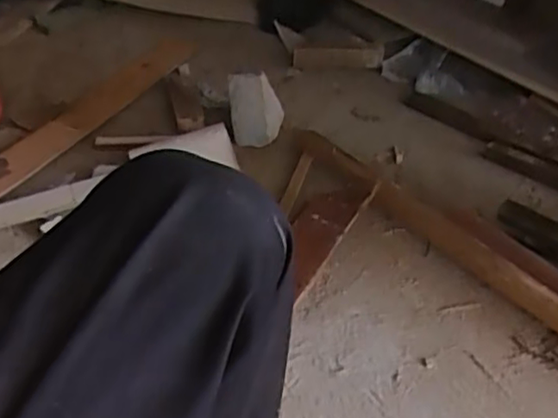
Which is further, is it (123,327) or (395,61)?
(395,61)

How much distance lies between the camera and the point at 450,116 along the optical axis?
1334 millimetres

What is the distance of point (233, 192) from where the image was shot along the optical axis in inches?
12.51

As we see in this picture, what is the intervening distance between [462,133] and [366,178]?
0.349 metres

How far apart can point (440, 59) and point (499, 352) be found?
786mm

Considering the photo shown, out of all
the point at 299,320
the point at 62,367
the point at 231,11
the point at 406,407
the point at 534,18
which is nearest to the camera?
the point at 62,367

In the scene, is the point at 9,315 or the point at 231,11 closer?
the point at 9,315

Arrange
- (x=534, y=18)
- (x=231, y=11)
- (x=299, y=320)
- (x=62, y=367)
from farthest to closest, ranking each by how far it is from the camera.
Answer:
(x=231, y=11) → (x=534, y=18) → (x=299, y=320) → (x=62, y=367)

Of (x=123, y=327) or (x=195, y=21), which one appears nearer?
(x=123, y=327)

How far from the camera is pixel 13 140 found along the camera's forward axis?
1.163 meters

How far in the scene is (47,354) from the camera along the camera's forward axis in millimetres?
284

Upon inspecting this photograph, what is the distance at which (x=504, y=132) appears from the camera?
4.216 ft

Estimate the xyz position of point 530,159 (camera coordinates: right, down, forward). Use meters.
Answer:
(0.446, -0.089, 1.189)

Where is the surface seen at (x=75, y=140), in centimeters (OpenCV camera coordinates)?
(-38.6, -13.1, 119.8)

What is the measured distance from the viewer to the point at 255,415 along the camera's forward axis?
0.441 meters

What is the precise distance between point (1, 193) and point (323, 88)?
68.4cm

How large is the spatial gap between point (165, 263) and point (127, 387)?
0.061 meters

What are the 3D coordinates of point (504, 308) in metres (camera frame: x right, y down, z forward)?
(0.317, 0.141, 0.942)

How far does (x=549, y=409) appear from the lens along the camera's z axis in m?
0.824

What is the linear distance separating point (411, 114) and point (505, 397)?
26.56 inches

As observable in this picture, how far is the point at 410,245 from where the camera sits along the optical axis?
1.035 m

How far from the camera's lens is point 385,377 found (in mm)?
843

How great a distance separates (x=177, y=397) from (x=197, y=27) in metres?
1.460
